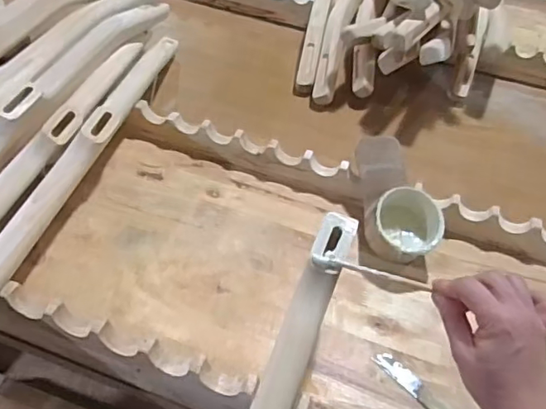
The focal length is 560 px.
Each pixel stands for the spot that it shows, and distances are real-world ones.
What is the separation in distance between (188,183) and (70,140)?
16.2cm

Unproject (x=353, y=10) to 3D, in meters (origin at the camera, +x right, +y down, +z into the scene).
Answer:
(0.155, -0.374, 1.038)

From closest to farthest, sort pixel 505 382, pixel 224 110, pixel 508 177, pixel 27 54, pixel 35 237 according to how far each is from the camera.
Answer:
pixel 505 382 → pixel 35 237 → pixel 27 54 → pixel 508 177 → pixel 224 110

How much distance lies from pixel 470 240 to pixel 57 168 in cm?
50.6

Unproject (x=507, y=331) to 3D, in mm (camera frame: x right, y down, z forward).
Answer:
(171, 92, 411)

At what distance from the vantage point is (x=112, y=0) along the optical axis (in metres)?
0.85

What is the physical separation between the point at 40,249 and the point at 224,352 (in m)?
0.24

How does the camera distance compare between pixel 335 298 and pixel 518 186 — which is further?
pixel 518 186

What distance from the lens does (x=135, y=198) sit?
0.71 meters

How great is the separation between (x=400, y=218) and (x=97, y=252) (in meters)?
0.36

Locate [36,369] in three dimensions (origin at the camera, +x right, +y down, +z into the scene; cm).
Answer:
(-30.0, 20.8, 72.5)

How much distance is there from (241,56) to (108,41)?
0.32 metres

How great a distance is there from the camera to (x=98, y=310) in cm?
58.5

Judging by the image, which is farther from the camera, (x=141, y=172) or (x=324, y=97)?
(x=324, y=97)

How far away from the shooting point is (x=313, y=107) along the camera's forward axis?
0.94 metres

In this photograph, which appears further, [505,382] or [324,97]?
[324,97]

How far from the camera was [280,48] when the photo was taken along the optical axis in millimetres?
1084

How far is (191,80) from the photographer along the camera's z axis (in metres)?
0.96

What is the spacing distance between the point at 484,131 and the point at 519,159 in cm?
8.7

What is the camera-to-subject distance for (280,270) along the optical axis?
2.118ft

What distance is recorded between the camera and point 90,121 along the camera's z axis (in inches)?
26.57

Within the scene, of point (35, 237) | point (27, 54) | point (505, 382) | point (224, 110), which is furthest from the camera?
point (224, 110)

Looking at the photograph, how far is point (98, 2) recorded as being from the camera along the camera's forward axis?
842 millimetres
